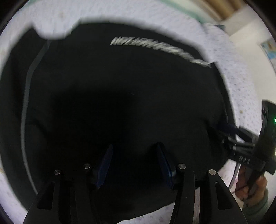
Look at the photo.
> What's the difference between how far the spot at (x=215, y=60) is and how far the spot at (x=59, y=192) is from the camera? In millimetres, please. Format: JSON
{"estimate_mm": 418}
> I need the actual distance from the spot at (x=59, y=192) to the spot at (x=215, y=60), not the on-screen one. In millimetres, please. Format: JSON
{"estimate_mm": 801}
